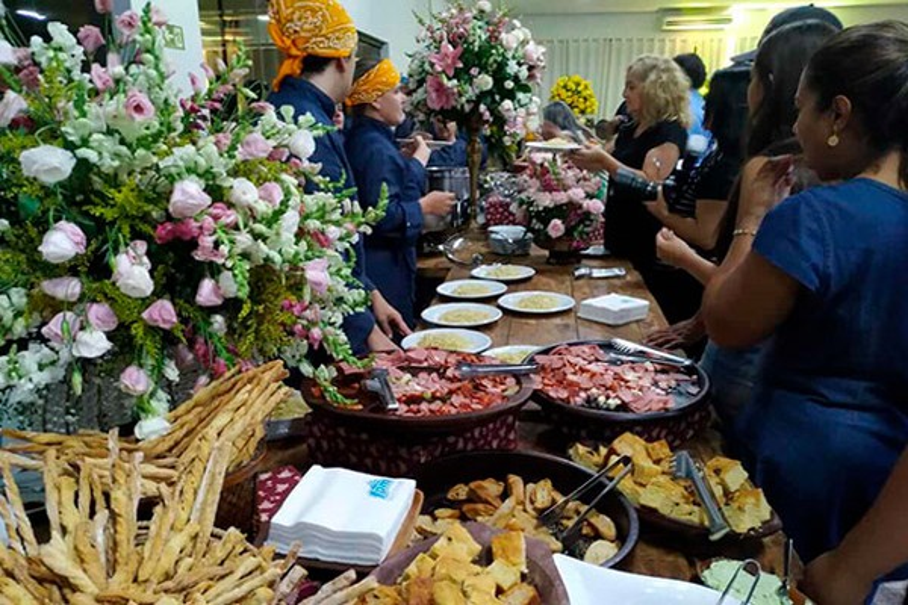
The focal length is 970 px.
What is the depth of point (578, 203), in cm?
336.0
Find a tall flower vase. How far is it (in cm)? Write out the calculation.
Pixel: (474, 162)
Edge pixels: (474, 114), (474, 223)
Size in the image = 223 − 114 = 109 px
True size ≈ 42.9 cm
Depth = focal length × true size / size in the image = 970 × 42.9 / 109 = 381.8 cm
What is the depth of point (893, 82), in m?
1.790
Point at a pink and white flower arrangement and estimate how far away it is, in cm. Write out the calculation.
Pixel: (559, 203)
Edge pixels: (527, 168), (595, 241)
Size in the image = √((595 − 527)² + (241 − 168)²) = 100 px
True size ≈ 34.8 cm
Depth = focal length × true size / size in the image = 970 × 34.8 / 100 = 337.6 cm
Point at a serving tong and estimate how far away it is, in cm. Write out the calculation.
Pixel: (590, 507)
Edge pixels: (554, 533), (628, 456)
Size in the image = √((628 − 554)² + (533 − 456)²) = 107 px
True size ≈ 17.3 cm
Depth = focal length × true size / size in the image = 970 × 17.3 / 107 = 156.8 cm
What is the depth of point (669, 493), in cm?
164.4
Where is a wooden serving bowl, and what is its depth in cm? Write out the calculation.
Pixel: (530, 472)
Edge pixels: (422, 465), (636, 513)
Size in the image = √((636 − 422)² + (513 − 465)²) = 219 px
True size ≈ 38.0 cm
Depth = focal length × true size / size in the image = 970 × 38.0 / 219 = 168.3 cm
